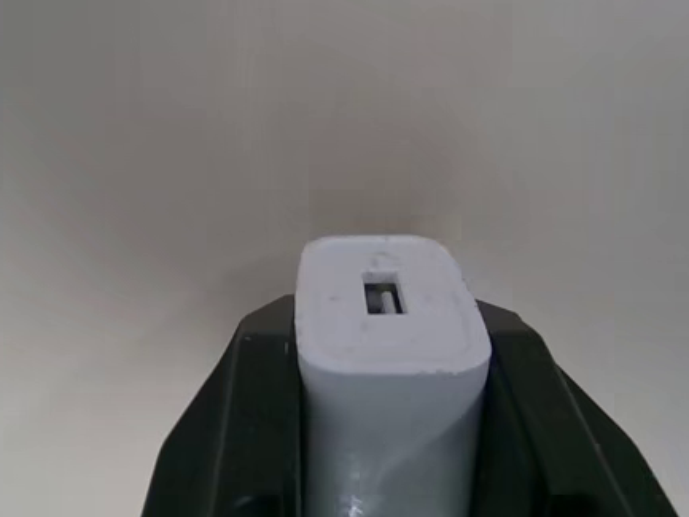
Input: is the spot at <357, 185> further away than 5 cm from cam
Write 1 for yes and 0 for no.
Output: 1
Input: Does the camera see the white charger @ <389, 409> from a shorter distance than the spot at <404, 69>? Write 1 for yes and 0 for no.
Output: 1
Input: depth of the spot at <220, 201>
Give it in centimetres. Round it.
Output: 11 cm
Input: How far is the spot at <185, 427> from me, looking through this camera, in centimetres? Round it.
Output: 7 cm
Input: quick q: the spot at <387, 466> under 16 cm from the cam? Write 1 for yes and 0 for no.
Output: 1
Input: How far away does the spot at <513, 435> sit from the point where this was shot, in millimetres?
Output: 66 mm
